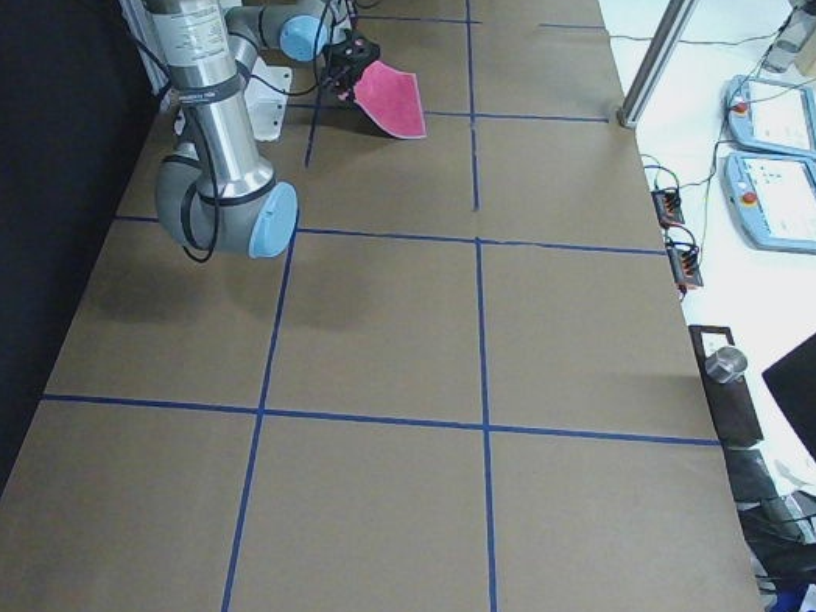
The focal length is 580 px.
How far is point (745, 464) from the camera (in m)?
1.035
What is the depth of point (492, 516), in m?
0.924
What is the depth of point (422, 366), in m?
1.069
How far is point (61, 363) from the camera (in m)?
1.071
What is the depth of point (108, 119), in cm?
140.2
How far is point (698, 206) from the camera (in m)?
1.422
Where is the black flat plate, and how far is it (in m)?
(732, 407), 1.064 m
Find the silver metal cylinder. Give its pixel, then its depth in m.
(726, 363), 1.083 m
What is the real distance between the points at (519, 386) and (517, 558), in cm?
28.1
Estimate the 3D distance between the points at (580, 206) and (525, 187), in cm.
12.7
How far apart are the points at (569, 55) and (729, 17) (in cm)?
70.9
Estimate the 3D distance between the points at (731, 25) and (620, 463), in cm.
159.1
